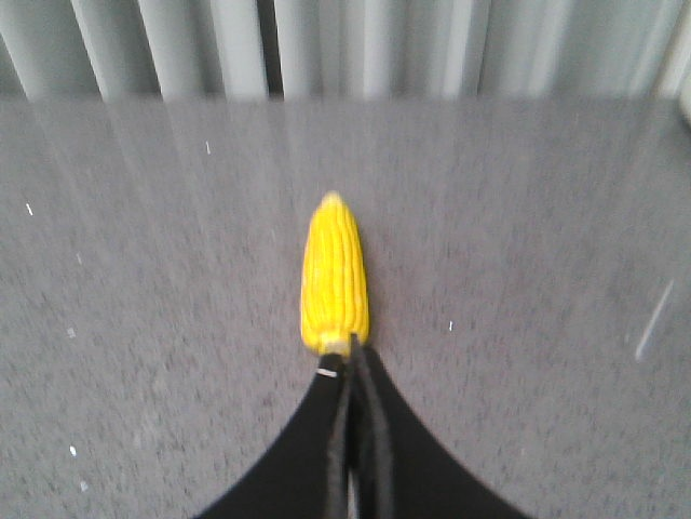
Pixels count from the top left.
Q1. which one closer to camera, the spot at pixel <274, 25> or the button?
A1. I don't see the button anywhere in the frame.

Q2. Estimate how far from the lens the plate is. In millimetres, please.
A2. I'd need a view that shows the plate, and this one doesn't.

